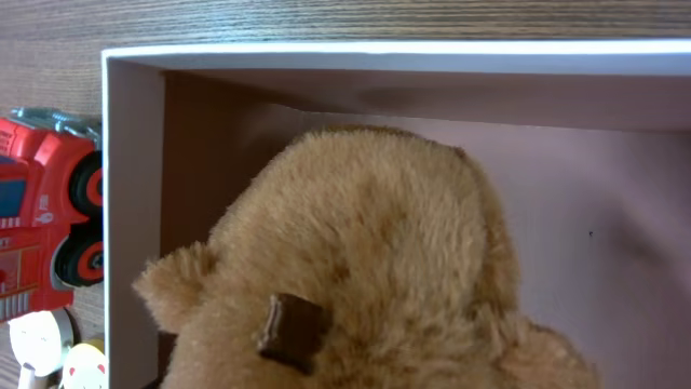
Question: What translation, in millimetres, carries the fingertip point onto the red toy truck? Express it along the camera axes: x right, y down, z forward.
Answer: (-134, -39, 66)

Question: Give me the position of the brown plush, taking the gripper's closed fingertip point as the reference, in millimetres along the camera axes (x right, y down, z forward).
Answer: (4, -28, -27)

